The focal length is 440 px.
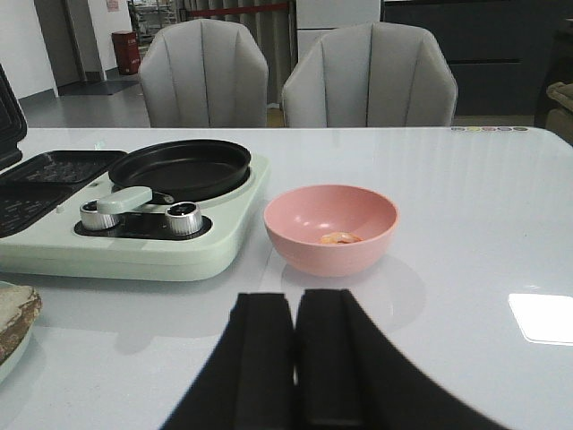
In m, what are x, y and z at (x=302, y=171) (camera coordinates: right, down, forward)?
(0.028, -0.052, 0.690)

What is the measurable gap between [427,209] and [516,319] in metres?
0.21

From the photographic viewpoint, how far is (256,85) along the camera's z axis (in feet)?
5.53

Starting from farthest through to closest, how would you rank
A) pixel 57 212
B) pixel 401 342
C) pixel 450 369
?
pixel 57 212 > pixel 401 342 > pixel 450 369

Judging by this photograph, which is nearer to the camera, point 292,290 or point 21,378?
point 21,378

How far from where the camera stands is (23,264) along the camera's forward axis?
16.42 inches

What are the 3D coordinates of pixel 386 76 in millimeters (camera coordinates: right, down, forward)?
(295, -369, 1276)

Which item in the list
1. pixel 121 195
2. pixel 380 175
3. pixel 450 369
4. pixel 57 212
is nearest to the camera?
pixel 450 369

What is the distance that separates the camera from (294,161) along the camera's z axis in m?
0.73

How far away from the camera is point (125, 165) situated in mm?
539

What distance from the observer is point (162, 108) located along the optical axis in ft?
5.61

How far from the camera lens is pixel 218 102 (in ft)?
5.88

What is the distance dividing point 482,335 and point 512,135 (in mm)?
548

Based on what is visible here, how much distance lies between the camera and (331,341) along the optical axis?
93 mm

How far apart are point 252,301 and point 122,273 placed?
1.082 ft

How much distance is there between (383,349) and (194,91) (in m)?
1.79

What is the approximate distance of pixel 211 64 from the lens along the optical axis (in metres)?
1.76

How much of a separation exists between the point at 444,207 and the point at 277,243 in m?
0.26

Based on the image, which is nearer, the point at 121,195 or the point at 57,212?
the point at 121,195

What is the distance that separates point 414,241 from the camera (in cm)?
48.9

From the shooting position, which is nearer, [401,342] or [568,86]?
[401,342]

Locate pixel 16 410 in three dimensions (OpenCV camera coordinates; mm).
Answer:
(-187, 144, 310)

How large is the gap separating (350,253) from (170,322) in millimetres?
168
